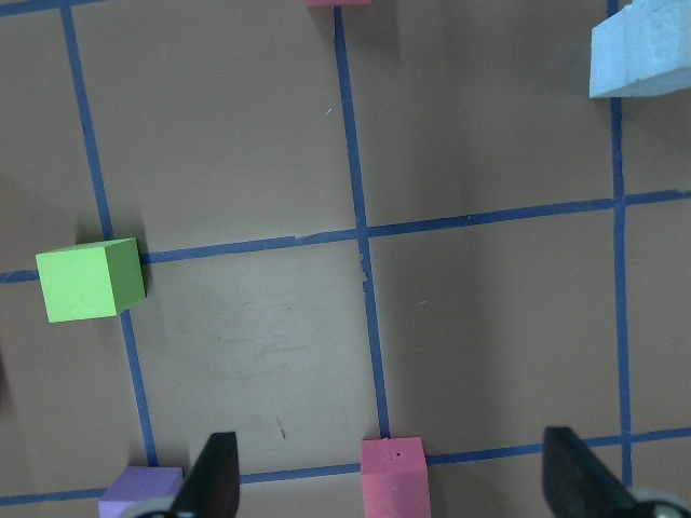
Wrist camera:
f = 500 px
1. What's the camera's distance to pixel (x=227, y=283)? Reply in plain English.
About 482 millimetres from the camera.
2. I'd like to know the distance between pixel (x=314, y=436) and pixel (x=227, y=283). Reply in plain English.
approx 178 millimetres
3. Please report the distance between the lens and pixel (x=323, y=137). Reply in plain English.
I'd estimate 460 millimetres.
